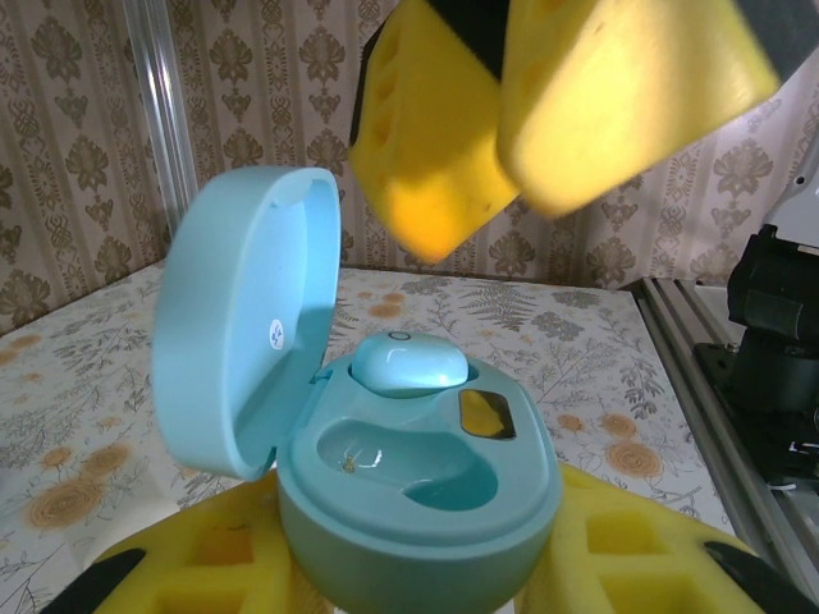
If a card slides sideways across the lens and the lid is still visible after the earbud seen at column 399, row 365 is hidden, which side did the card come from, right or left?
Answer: right
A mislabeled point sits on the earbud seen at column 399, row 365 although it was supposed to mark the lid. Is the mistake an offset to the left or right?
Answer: right
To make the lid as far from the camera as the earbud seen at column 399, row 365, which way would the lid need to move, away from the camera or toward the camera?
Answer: away from the camera
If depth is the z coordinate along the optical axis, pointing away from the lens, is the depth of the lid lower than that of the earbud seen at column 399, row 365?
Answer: yes
